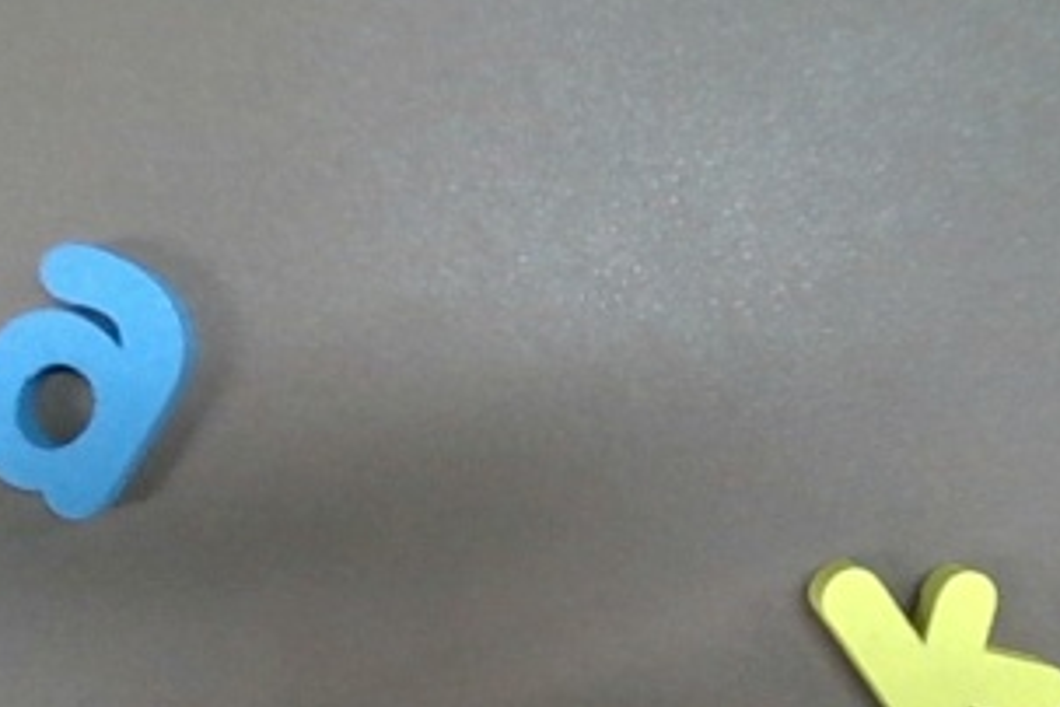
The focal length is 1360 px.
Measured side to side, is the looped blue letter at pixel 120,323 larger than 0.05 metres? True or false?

False.

